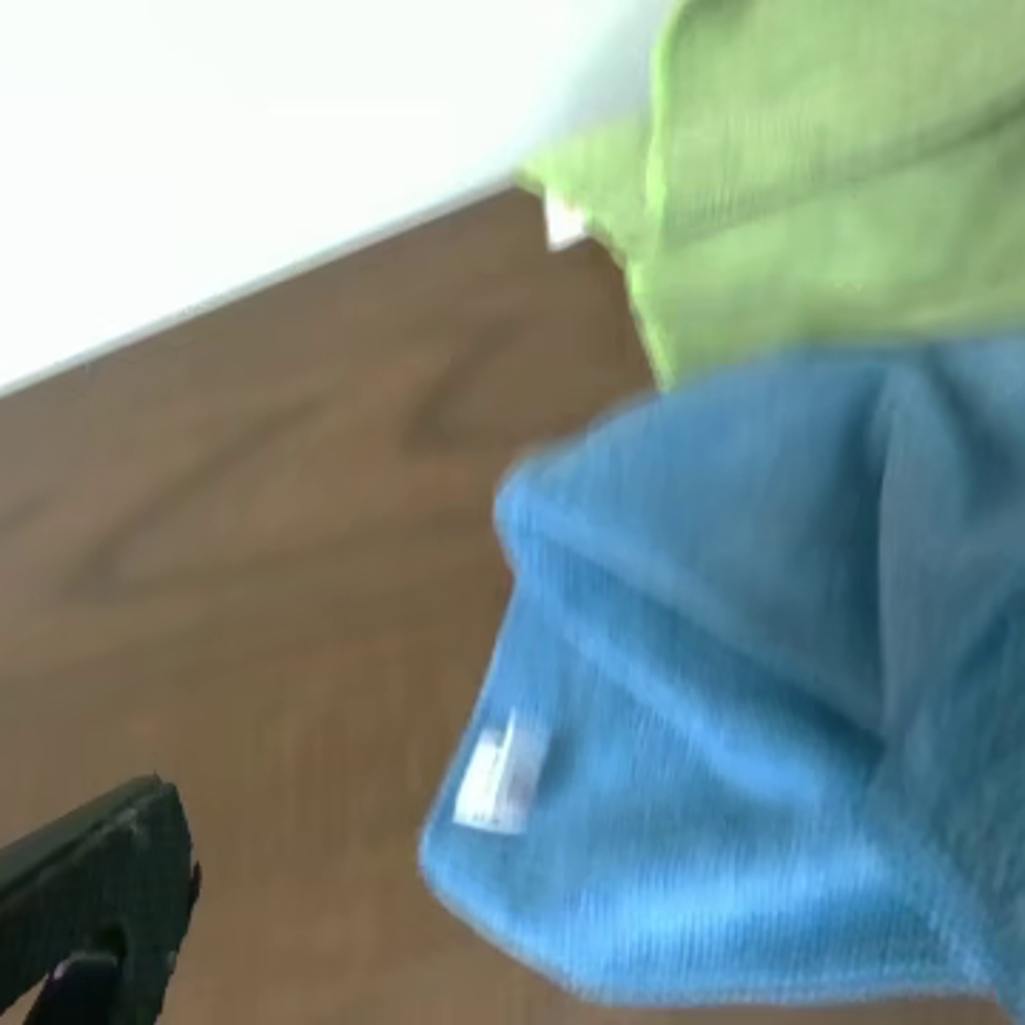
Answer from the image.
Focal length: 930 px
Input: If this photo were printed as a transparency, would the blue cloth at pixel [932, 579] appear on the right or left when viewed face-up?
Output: right
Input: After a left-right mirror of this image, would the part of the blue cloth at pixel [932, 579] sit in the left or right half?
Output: left
